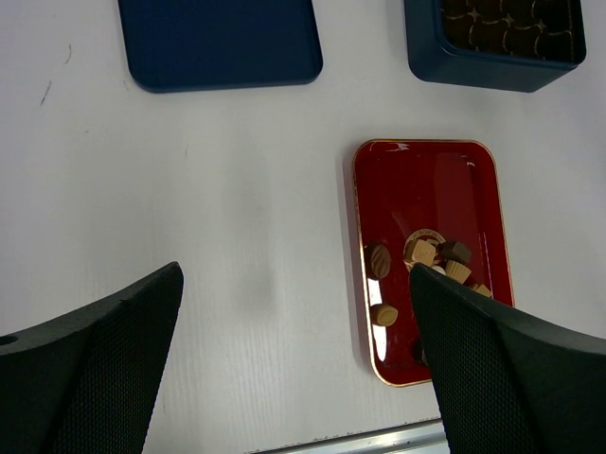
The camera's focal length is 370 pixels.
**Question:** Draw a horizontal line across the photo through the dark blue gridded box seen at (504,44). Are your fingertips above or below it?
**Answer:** Below.

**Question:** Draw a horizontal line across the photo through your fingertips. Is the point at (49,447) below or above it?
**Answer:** Below.

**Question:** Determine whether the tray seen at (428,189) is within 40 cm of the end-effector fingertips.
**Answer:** Yep.

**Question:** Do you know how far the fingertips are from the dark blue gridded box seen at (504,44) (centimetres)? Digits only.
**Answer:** 38.9

